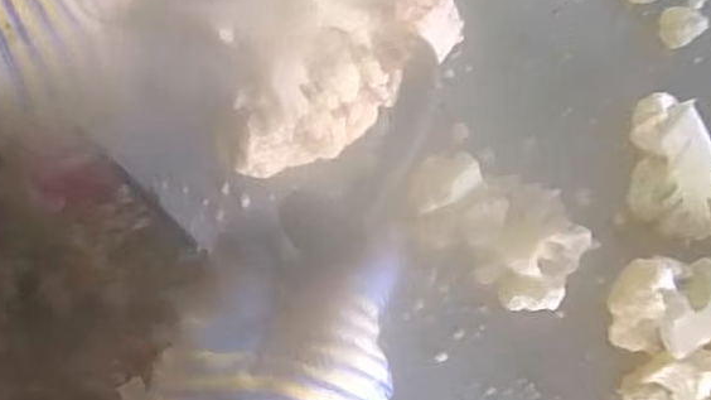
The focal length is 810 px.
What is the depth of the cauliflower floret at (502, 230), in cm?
33.0
